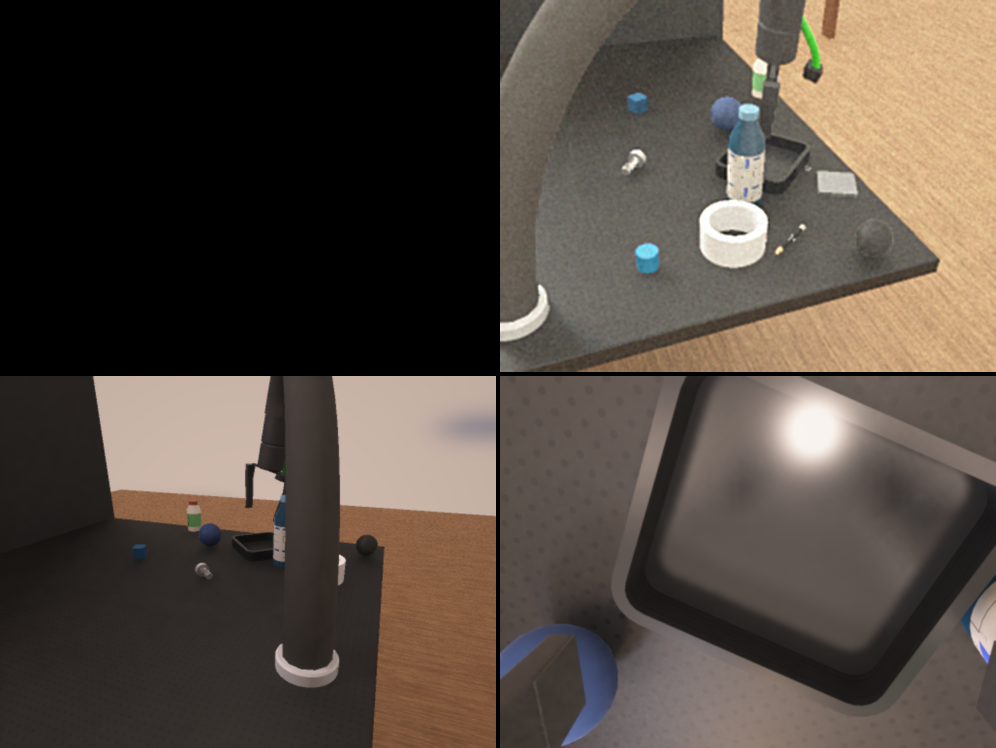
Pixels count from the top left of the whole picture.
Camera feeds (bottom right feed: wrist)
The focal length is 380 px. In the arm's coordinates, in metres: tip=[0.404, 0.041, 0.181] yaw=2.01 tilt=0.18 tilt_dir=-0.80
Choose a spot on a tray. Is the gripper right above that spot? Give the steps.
Tray: at (804, 537)
Going straight down, the gripper lands at: (799, 543)
Error right in the picture ≈ 0.003 m
Error up in the picture ≈ 0.003 m
Picture right, in the arm's axes = (cos(yaw), sin(yaw)) = (cos(2.01), sin(2.01)) = (-0.425, 0.905)
Picture up, in the arm's axes = (-sin(yaw), cos(yaw)) = (-0.905, -0.425)
Move = error right * picture right + error up * picture up = 0.003 * (-0.425, 0.905) + 0.003 * (-0.905, -0.425) = (-0.004, 0.001) m
New position = tip + move = (0.404, 0.041) + (-0.004, 0.001) = (0.400, 0.042) m
Length of the move = sqrt((-0.004)^2 + 0.001^2) = 0.004 m
Lined up (within 0.02 m)? 0.004 < 0.02, so yes
